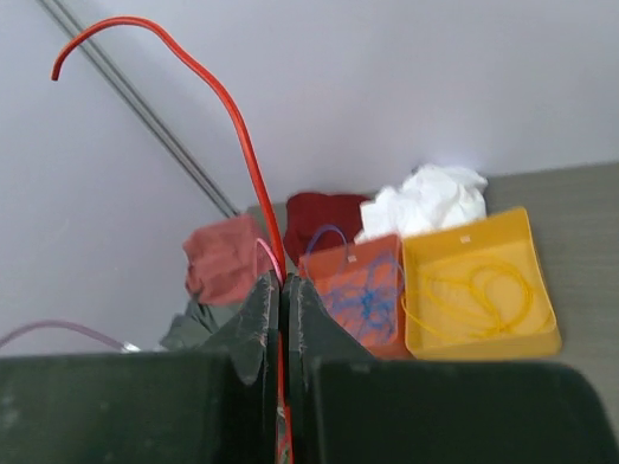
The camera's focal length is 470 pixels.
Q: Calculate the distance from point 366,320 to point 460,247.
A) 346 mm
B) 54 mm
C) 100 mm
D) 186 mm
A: D
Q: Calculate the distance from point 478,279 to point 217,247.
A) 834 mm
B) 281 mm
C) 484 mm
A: C
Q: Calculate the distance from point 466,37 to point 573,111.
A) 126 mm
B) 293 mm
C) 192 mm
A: C
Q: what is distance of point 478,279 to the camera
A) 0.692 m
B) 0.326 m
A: A
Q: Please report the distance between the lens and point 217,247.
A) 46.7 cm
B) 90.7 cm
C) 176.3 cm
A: B
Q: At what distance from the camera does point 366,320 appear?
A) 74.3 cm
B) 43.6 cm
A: A
